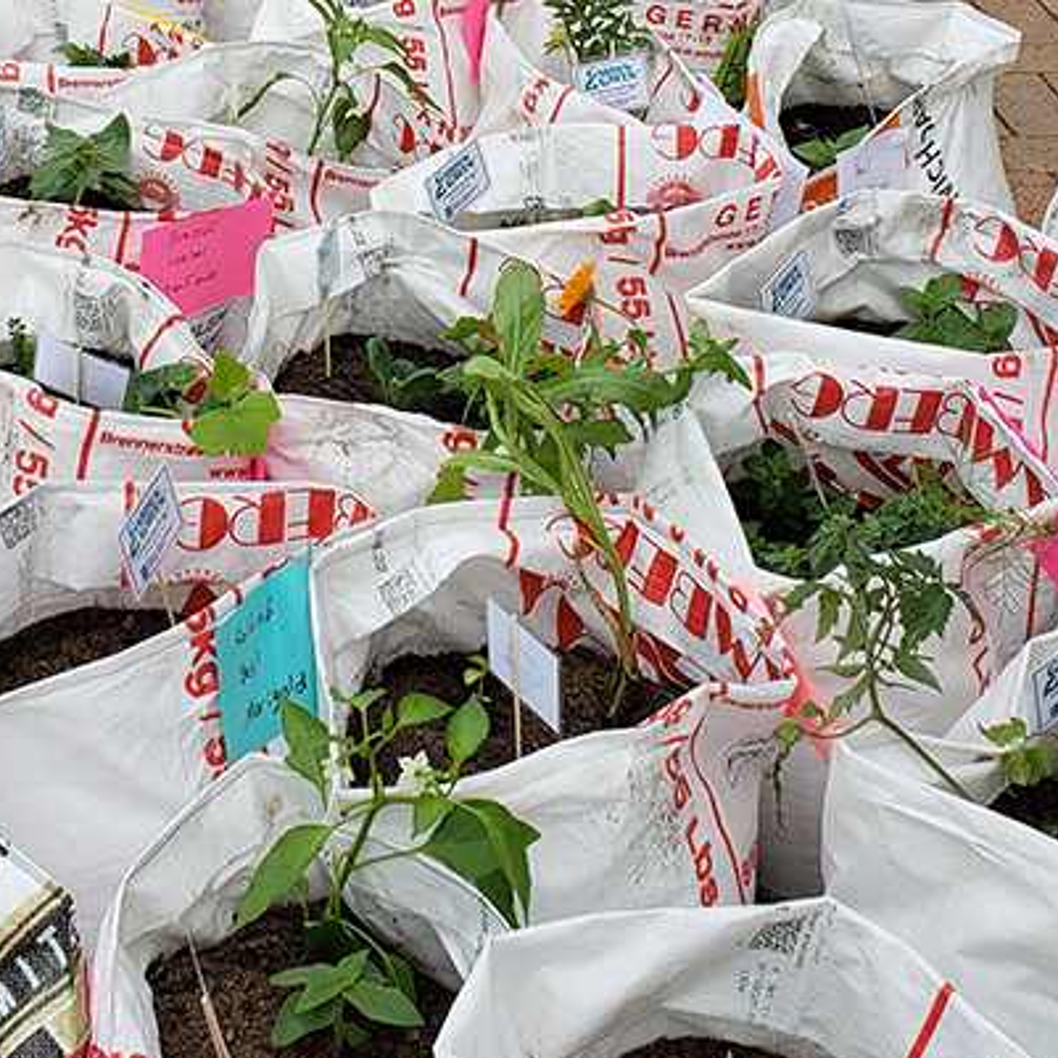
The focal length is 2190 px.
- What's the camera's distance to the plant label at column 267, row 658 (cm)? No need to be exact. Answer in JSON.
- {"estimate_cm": 160}
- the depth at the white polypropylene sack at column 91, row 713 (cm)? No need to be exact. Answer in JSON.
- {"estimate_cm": 162}
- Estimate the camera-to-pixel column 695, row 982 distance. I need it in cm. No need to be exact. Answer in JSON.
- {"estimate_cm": 147}
